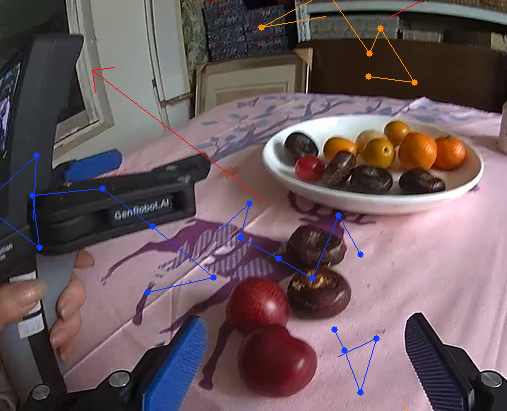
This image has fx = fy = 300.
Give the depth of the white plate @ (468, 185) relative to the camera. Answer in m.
~0.22 meters
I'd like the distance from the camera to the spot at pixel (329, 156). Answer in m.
~0.34 meters
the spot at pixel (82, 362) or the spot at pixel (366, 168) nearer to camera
the spot at pixel (82, 362)
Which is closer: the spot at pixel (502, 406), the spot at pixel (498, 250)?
the spot at pixel (502, 406)
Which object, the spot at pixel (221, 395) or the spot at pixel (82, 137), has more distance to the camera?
the spot at pixel (82, 137)
